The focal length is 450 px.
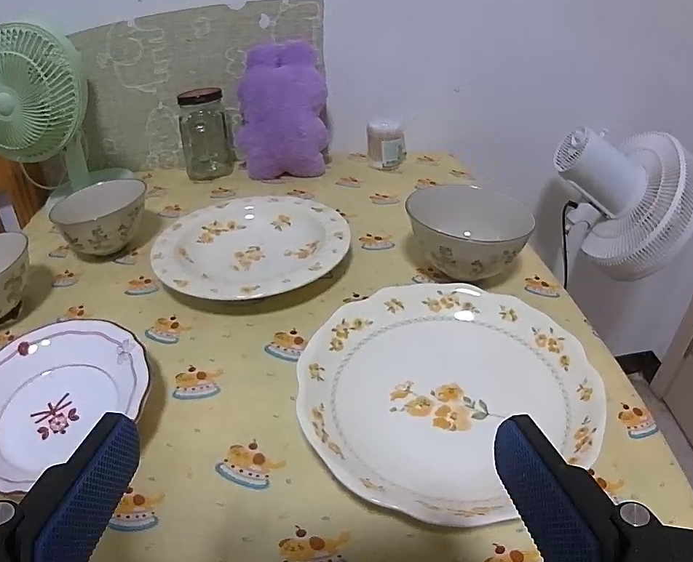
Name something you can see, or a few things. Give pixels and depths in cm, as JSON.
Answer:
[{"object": "round yellow-flower plate", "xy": [251, 247], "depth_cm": 48.6}, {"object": "scalloped yellow-flower plate", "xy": [448, 398], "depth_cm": 30.7}, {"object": "white fan", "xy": [630, 201], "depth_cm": 64.3}]

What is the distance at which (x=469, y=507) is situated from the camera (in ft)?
0.712

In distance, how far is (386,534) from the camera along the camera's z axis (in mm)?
228

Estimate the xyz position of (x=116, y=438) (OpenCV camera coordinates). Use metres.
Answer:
(-0.053, 0.036, 0.089)

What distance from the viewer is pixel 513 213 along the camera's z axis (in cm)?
43.4

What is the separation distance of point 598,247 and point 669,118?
432 millimetres

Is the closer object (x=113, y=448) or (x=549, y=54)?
(x=113, y=448)

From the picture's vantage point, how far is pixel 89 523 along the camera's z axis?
0.233ft

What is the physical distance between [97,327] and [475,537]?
324mm

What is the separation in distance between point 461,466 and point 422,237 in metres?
0.211

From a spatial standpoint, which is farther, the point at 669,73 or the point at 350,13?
the point at 669,73

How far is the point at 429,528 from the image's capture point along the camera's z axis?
22.9 centimetres

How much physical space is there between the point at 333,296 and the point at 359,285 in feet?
0.102

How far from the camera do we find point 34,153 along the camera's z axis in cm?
50.9

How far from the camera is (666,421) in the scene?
108.0cm

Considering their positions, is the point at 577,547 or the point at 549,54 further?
the point at 549,54

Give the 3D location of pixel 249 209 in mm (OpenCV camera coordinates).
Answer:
(-114, -86, 518)

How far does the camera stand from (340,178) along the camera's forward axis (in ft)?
2.185
